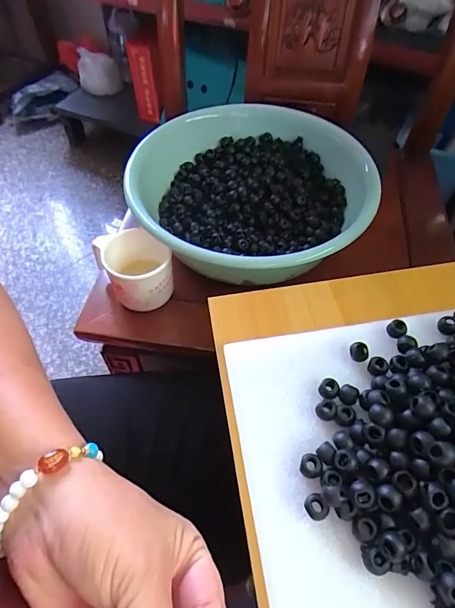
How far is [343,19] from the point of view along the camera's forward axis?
710mm

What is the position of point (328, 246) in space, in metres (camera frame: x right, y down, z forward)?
(0.112, -0.064, 0.441)

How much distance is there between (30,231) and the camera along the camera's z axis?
1.265 m

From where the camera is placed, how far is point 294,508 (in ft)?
0.883

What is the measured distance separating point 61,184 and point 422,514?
1467 millimetres

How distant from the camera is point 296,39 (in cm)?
74.3

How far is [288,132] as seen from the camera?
655 millimetres

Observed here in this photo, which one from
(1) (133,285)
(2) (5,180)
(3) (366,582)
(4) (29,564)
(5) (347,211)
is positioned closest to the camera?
(4) (29,564)

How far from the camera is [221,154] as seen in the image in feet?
2.071

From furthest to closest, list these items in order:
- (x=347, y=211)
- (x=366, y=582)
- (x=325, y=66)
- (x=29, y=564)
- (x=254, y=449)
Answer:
(x=325, y=66)
(x=347, y=211)
(x=254, y=449)
(x=366, y=582)
(x=29, y=564)

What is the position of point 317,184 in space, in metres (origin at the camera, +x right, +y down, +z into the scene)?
(0.138, -0.184, 0.619)

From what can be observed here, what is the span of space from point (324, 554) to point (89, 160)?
154.7 centimetres

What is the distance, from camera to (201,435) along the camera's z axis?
0.398 m

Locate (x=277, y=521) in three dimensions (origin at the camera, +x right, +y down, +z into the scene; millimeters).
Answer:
(33, 144, 264)

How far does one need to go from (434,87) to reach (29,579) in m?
0.895

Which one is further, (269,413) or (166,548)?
(269,413)

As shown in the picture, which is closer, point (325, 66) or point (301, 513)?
point (301, 513)

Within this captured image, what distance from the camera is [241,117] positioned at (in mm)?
642

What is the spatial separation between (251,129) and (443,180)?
0.788m

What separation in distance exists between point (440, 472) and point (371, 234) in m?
0.468

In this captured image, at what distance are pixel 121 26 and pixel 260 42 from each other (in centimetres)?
147.9

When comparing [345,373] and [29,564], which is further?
[345,373]

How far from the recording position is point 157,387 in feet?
1.436
